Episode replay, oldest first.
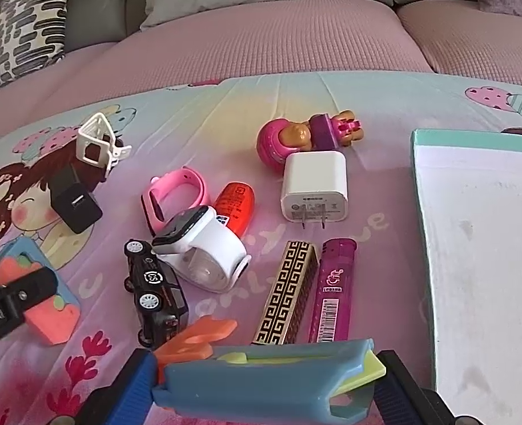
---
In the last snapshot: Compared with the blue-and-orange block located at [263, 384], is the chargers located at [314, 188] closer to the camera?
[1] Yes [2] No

2

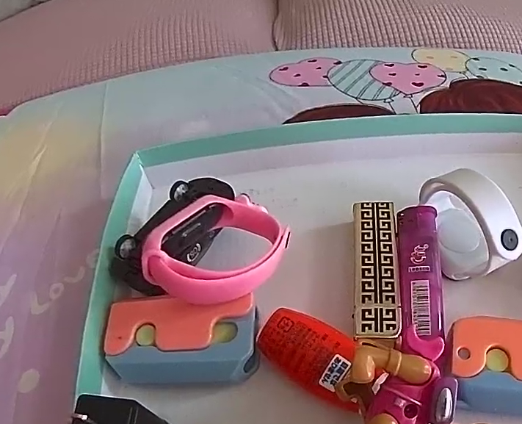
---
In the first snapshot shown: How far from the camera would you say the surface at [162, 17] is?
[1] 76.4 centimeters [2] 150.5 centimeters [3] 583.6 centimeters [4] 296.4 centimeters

1

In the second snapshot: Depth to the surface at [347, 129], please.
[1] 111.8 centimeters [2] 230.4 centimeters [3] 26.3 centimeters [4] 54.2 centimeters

3

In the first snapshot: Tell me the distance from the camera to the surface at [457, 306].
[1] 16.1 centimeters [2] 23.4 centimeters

1

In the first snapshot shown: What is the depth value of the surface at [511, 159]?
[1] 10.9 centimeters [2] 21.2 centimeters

2

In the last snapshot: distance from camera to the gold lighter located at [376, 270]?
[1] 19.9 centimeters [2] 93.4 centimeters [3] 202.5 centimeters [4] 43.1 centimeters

1

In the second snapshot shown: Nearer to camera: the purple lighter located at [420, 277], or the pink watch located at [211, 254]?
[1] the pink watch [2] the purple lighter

2

